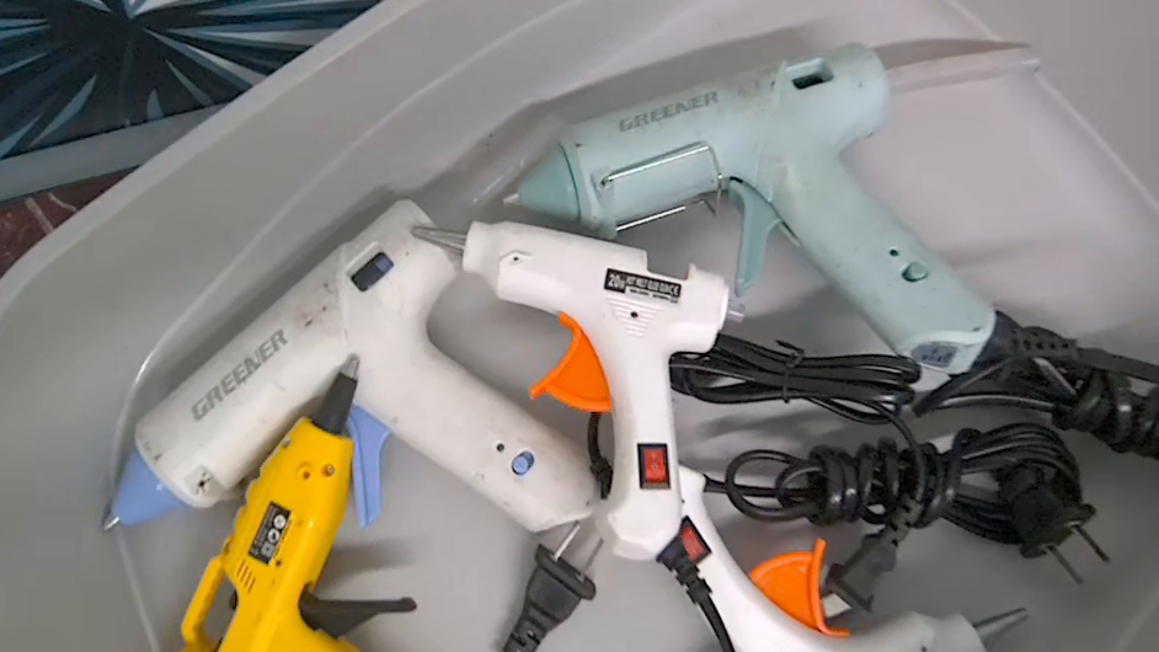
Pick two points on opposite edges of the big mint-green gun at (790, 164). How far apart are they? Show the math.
Actual span ≈ 11.0 cm
Edges: (739, 294), (836, 49)
Span in pixels = sqrt((836 - 739)^2 + (294 - 49)^2) = 264 px
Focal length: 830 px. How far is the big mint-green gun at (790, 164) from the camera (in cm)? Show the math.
Depth = focal length * actual span / span in pixels = 830 * 11.0 / 264 = 34.6 cm
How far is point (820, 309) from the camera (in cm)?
35.3
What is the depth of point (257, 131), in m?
0.305
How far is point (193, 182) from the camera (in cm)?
30.1
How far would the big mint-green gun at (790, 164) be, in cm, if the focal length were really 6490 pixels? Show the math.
Depth = focal length * actual span / span in pixels = 6490 * 11.0 / 264 = 270.4 cm
